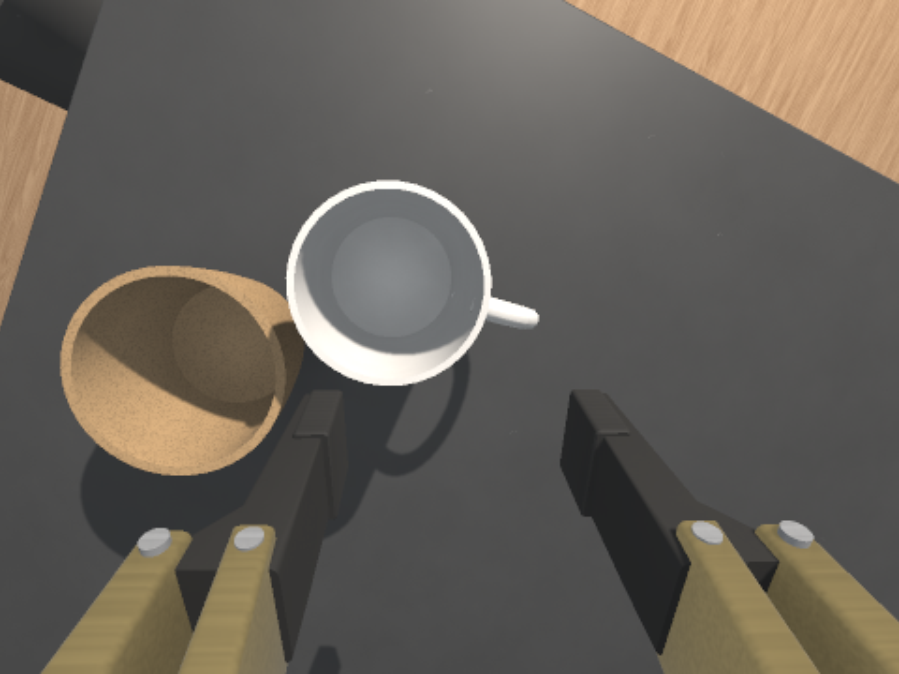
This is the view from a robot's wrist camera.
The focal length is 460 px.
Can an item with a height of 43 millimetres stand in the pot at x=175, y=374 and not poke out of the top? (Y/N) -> Y.
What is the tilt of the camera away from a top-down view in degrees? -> 11
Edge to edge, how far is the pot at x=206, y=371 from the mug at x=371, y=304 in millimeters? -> 18
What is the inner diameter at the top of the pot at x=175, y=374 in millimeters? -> 91
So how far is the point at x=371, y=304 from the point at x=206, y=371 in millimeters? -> 114
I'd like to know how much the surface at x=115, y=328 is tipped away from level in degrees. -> 86
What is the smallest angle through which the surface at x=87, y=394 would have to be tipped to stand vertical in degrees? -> 3
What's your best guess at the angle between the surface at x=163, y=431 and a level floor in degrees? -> 86
